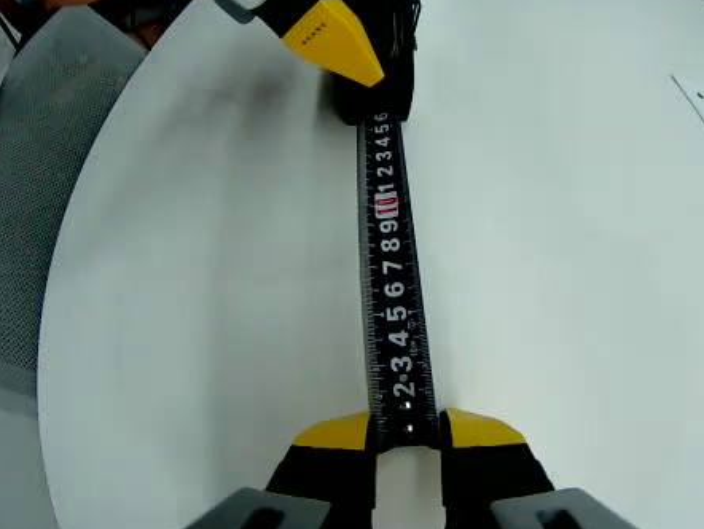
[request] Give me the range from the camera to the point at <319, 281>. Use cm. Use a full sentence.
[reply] The point at <319, 281> appears at a camera distance of 15.6 centimetres.
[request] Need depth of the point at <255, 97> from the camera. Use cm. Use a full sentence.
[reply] From the viewpoint of this photo, the point at <255, 97> is 21.7 centimetres away.
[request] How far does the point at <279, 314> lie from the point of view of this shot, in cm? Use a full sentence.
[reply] The point at <279, 314> has a depth from the camera of 15.4 centimetres.
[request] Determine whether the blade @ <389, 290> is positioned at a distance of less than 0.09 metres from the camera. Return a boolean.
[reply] false
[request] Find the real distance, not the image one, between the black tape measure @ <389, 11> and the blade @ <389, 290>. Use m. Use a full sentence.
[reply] The estimated distance from the blade @ <389, 290> to the black tape measure @ <389, 11> is 0.128 metres.
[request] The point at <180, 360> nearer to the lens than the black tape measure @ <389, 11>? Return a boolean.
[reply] false
